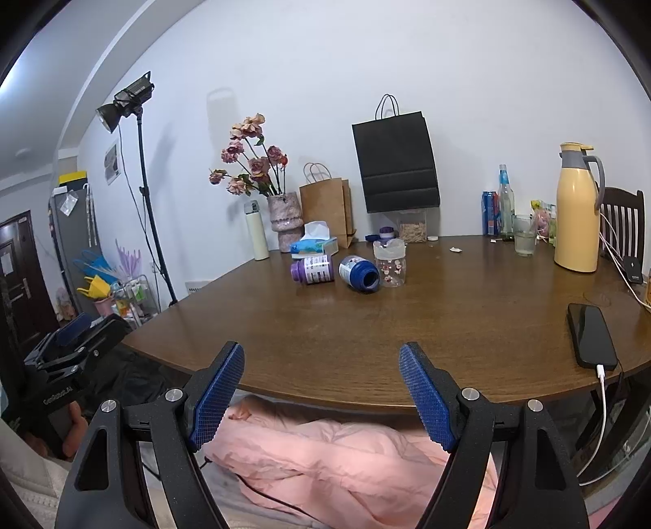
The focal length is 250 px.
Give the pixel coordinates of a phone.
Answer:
(591,336)

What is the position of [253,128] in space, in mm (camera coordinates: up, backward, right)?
(471, -679, -217)

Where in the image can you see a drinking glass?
[524,241]

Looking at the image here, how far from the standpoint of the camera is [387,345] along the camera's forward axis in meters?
0.328

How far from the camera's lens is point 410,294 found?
0.467 m

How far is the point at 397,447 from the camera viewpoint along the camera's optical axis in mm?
233

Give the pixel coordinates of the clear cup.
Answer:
[390,263]

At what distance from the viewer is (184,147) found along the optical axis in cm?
113.3

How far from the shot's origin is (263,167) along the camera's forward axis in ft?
2.710

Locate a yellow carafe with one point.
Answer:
(577,212)

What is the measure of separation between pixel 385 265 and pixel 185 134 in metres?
1.341

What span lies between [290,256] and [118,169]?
5.997 feet

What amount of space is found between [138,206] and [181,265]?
2.108 feet

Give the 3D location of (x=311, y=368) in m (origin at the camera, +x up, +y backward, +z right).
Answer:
(-0.119, -0.310, -0.012)

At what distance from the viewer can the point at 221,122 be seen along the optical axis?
1008 mm

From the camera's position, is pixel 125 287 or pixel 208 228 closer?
pixel 208 228

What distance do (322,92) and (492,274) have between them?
0.898 metres

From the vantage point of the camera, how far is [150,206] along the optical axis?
924 millimetres

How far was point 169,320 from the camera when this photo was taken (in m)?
0.538

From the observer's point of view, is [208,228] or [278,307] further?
[208,228]

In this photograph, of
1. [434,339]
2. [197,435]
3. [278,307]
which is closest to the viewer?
[197,435]

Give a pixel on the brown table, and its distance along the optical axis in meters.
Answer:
(447, 326), 0.337 meters
